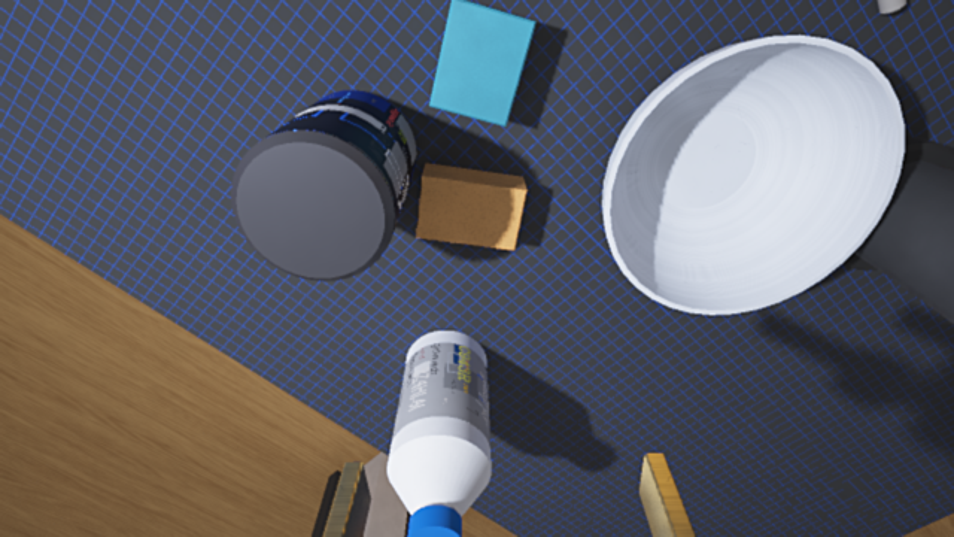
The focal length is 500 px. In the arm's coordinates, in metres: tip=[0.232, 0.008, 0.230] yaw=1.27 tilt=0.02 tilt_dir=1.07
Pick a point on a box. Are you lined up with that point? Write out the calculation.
Box: at (470, 206)
Where the gripper would land: (482, 165)
Gap right in the image: about -0.009 m
Gap up in the image: about -0.018 m
Image right, in the arm's axes = (cos(yaw), sin(yaw)) = (cos(1.27), sin(1.27)) = (0.296, 0.955)
Image up, in the arm's axes = (-sin(yaw), cos(yaw)) = (-0.955, 0.296)
Move = gap right * image right + gap up * image up = -0.009 * (0.296, 0.955) + (-0.018) * (-0.955, 0.296) = (0.015, -0.014) m
Goal = tip + move = (0.232, 0.008) + (0.015, -0.014) = (0.247, -0.006) m
Distance to move = sqrt(0.015^2 + (-0.014)^2) = 0.021 m
Lined up (within 0.02 m)? 0.021 >= 0.02, so no
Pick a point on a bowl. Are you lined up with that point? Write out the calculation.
Bowl: at (752, 173)
Where the gripper would land: (482, 165)
Gap right in the image: about 0.177 m
Gap up in the image: about -0.013 m
Image right, in the arm's axes = (cos(yaw), sin(yaw)) = (cos(1.27), sin(1.27)) = (0.296, 0.955)
Image up, in the arm's axes = (-sin(yaw), cos(yaw)) = (-0.955, 0.296)
Move = gap right * image right + gap up * image up = 0.177 * (0.296, 0.955) + (-0.013) * (-0.955, 0.296) = (0.065, 0.165) m
Goal = tip + move = (0.232, 0.008) + (0.065, 0.165) = (0.297, 0.173) m
Distance to move = sqrt(0.065^2 + 0.165^2) = 0.177 m
Lined up (within 0.02 m)? 0.177 >= 0.02, so no
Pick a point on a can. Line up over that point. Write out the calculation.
Can: at (327, 187)
Where the gripper would land: (482, 165)
Gap right in the image: about -0.069 m
Gap up in the image: about 0.028 m (measured parallel to the ground, though from here the point appears below the landing spot)
Image right, in the arm's axes = (cos(yaw), sin(yaw)) = (cos(1.27), sin(1.27)) = (0.296, 0.955)
Image up, in the arm's axes = (-sin(yaw), cos(yaw)) = (-0.955, 0.296)
Move = gap right * image right + gap up * image up = -0.069 * (0.296, 0.955) + 0.028 * (-0.955, 0.296) = (-0.047, -0.058) m
Goal = tip + move = (0.232, 0.008) + (-0.047, -0.058) = (0.185, -0.050) m
Distance to move = sqrt((-0.047)^2 + (-0.058)^2) = 0.075 m
Lined up already (within 0.02 m)? 0.075 >= 0.02, so no
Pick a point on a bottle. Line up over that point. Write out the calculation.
Bottle: at (441, 433)
Where the gripper would land: (482, 165)
Gap right in the image: about -0.032 m
Gap up in the image: about -0.132 m
Image right, in the arm's axes = (cos(yaw), sin(yaw)) = (cos(1.27), sin(1.27)) = (0.296, 0.955)
Image up, in the arm's axes = (-sin(yaw), cos(yaw)) = (-0.955, 0.296)
Move = gap right * image right + gap up * image up = -0.032 * (0.296, 0.955) + (-0.132) * (-0.955, 0.296) = (0.117, -0.070) m
Goal = tip + move = (0.232, 0.008) + (0.117, -0.070) = (0.349, -0.062) m
Distance to move = sqrt(0.117^2 + (-0.070)^2) = 0.136 m
Lined up already (within 0.02 m)? 0.136 >= 0.02, so no
